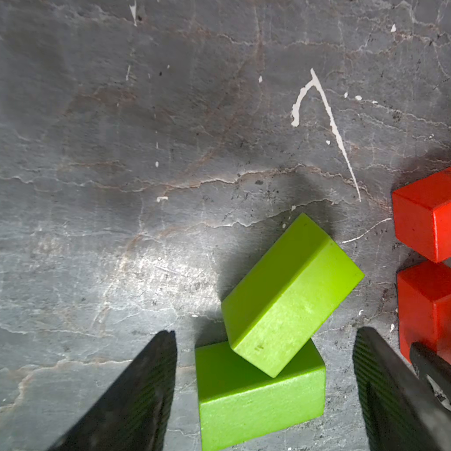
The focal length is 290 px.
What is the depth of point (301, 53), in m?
0.131
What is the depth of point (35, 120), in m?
0.108
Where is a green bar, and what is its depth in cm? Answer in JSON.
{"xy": [250, 405], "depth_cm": 13.2}
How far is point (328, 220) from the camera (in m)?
0.156
